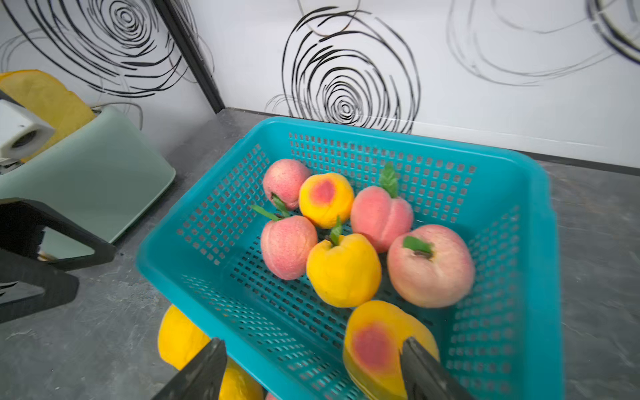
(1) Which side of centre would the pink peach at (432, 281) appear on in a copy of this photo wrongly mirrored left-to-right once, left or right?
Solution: left
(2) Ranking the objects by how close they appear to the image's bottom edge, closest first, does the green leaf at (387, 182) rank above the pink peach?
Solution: no
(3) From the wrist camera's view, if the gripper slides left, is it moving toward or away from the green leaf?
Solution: away from
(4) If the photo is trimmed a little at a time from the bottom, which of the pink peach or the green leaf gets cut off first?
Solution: the pink peach
